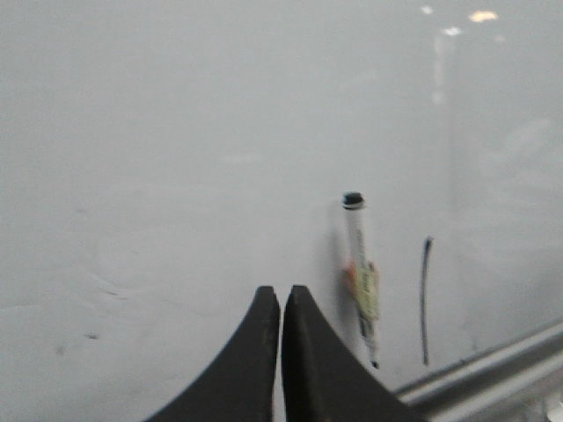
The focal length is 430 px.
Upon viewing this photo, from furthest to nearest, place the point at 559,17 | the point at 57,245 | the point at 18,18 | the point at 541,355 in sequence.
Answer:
1. the point at 541,355
2. the point at 559,17
3. the point at 57,245
4. the point at 18,18

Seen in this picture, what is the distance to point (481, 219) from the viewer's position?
39.8 cm

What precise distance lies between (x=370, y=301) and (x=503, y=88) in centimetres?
22.4

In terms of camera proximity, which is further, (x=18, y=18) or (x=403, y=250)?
(x=403, y=250)

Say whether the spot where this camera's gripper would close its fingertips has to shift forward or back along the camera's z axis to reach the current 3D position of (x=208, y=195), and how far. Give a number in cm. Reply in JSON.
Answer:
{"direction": "forward", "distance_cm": 15.2}

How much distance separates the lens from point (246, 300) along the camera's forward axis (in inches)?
11.54

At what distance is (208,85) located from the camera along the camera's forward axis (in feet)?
0.84

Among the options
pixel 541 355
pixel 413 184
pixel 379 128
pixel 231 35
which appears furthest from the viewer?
pixel 541 355

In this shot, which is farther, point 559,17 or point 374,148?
point 559,17

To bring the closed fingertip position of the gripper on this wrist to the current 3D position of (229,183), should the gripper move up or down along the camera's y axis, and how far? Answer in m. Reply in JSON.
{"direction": "up", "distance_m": 0.040}

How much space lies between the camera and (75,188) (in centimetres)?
23.2

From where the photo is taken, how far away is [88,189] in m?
0.23

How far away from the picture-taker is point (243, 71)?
26.5 cm

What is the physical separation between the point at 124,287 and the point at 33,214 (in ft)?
0.21

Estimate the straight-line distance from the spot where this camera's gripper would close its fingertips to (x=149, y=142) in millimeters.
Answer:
162

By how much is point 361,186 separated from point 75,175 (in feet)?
0.64

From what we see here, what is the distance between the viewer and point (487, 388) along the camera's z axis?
45.7 centimetres

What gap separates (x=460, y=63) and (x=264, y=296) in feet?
1.03

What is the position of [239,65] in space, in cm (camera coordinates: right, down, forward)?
(-2.6, -7.8, 26.3)

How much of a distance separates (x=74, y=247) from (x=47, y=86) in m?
0.09

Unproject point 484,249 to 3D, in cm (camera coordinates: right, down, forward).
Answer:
(18.8, 5.2, 40.7)

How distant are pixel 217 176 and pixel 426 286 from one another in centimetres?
21.8

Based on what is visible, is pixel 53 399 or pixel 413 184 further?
pixel 413 184

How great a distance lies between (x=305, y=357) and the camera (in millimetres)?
80

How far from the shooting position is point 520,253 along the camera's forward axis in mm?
436

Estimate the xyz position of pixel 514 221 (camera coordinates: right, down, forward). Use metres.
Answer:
(0.224, 0.027, 0.422)

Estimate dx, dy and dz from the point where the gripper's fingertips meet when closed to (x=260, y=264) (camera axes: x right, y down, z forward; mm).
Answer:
(-14, 15, 177)
